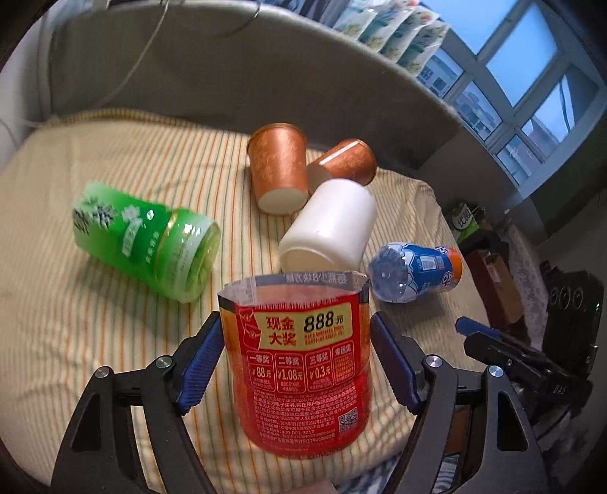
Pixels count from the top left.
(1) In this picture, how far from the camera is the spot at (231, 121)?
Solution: 0.328 m
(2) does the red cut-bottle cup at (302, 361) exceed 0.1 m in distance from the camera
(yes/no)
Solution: no
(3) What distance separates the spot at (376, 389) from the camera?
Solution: 0.187 m
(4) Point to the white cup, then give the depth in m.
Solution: (330, 228), 0.177 m
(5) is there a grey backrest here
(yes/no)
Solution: yes
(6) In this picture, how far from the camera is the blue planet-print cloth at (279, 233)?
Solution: No blue planet-print cloth in view, so I can't say.
